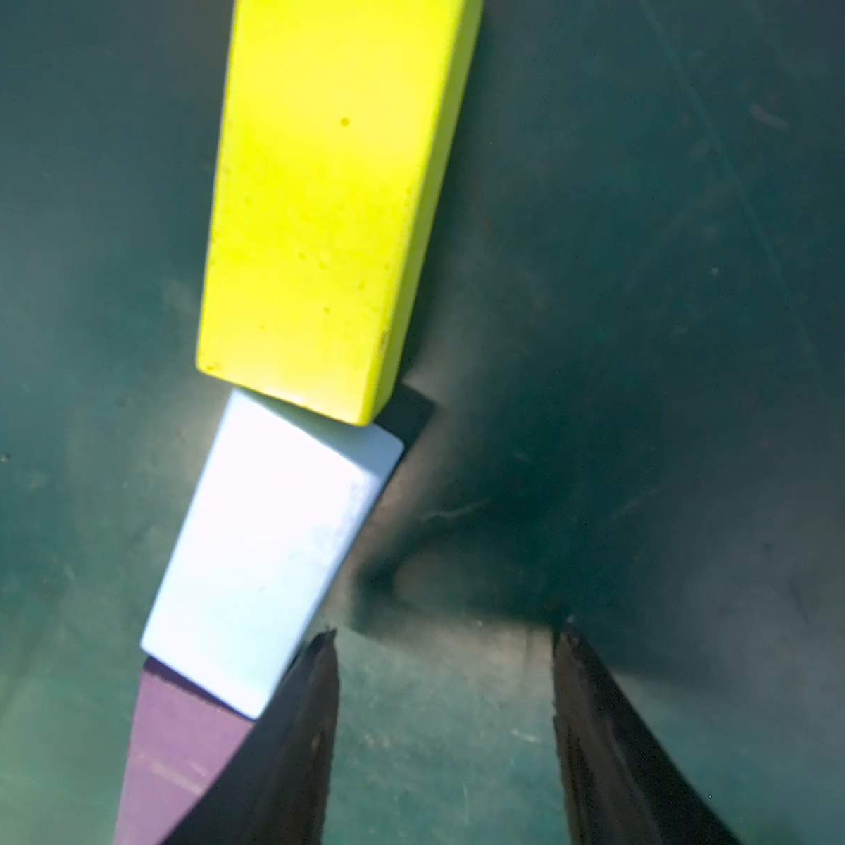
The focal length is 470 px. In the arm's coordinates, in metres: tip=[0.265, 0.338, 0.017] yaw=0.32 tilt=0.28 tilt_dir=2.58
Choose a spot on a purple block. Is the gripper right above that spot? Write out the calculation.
Purple block: pixel (189, 731)
Spot straight below the gripper: (440, 659)
Offset right in the image ≈ -0.048 m
Offset up in the image ≈ -0.011 m
Image right, in the arm's axes = (cos(yaw), sin(yaw)) = (cos(0.32), sin(0.32)) = (0.949, 0.315)
Image up, in the arm's axes = (-sin(yaw), cos(yaw)) = (-0.315, 0.949)
Move = offset right × image right + offset up × image up = -0.048 × (0.949, 0.315) + (-0.011) × (-0.315, 0.949) = (-0.042, -0.026) m
New position = tip + move = (0.265, 0.338) + (-0.042, -0.026) = (0.223, 0.312) m
Length of the move = √((-0.042)² + (-0.026)²) = 0.049 m
Lined up (within 0.02 m)? 0.049 ≥ 0.02, so no
